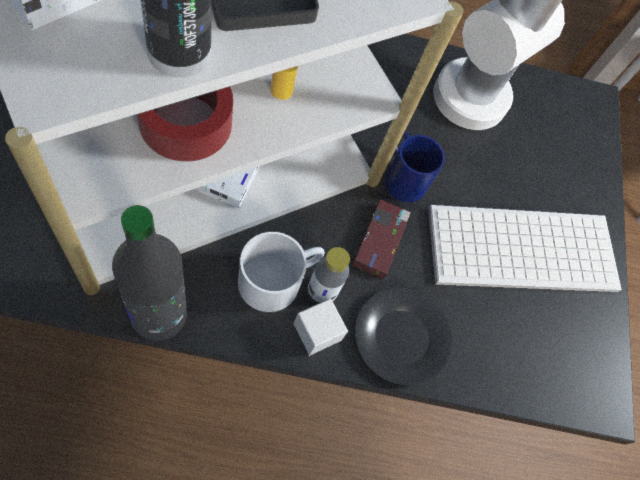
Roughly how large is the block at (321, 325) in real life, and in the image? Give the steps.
Actual span ≈ 6.1 cm
Endpoints: (300, 336), (339, 316)
Span in the image = √((339 − 300)² + (336 − 316)²) = 44 px
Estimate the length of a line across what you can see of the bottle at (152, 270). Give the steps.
Actual span ≈ 7.3 cm
Endpoints: (116, 283), (181, 261)
Span in the image = √((181 − 116)² + (283 − 261)²) = 69 px
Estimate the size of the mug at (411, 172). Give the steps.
Actual span ≈ 10.9 cm
Endpoints: (398, 199), (429, 137)
Span in the image = √((429 − 398)² + (199 − 137)²) = 69 px
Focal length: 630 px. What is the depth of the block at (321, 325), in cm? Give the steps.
Distance from the camera = focal length × actual span ÷ span in the image = 630 × 6.1 ÷ 44 = 87.3 cm
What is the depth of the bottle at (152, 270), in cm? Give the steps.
Distance from the camera = focal length × actual span ÷ span in the image = 630 × 7.3 ÷ 69 = 66.7 cm
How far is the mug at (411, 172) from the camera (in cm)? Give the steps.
Distance from the camera = focal length × actual span ÷ span in the image = 630 × 10.9 ÷ 69 = 99.5 cm
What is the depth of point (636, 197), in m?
2.222
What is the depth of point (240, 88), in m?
0.813
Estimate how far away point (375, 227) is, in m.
0.961
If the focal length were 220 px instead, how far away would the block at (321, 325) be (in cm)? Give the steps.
Distance from the camera = focal length × actual span ÷ span in the image = 220 × 6.1 ÷ 44 = 30.5 cm
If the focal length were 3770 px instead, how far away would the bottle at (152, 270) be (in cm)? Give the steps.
Distance from the camera = focal length × actual span ÷ span in the image = 3770 × 7.3 ÷ 69 = 398.9 cm
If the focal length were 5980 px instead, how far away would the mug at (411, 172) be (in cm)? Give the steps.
Distance from the camera = focal length × actual span ÷ span in the image = 5980 × 10.9 ÷ 69 = 944.7 cm
